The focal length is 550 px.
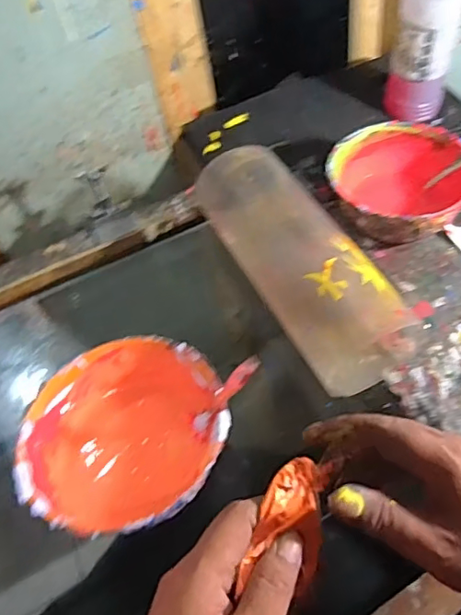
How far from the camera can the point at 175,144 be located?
864 millimetres

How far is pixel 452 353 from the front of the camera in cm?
57.3

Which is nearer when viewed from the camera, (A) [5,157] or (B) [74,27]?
(B) [74,27]

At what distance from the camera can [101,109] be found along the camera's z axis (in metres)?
0.763

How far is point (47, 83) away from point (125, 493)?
1.679 ft

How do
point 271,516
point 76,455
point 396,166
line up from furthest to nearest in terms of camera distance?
point 396,166, point 76,455, point 271,516

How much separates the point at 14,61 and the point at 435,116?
22.75 inches

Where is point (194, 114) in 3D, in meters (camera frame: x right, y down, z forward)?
(-0.053, -0.296, 0.847)

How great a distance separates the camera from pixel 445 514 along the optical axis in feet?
1.012

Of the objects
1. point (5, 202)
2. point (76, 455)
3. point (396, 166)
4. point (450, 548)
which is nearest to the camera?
point (450, 548)

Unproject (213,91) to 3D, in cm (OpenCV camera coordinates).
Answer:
(-2.7, -35.4, 90.0)

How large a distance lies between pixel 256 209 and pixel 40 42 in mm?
326

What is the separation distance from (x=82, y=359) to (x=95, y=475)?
106mm

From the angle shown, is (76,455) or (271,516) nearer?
(271,516)

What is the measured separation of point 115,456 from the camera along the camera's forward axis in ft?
1.747

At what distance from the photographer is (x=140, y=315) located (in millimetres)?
1035

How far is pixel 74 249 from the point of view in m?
0.750

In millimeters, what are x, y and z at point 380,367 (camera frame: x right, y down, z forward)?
(161, 64, 574)

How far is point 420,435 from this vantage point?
32.9 centimetres

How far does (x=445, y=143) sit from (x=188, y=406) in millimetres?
456

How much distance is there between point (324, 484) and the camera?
0.351m

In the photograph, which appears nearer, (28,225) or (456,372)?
(456,372)

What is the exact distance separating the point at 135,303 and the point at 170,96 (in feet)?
1.247
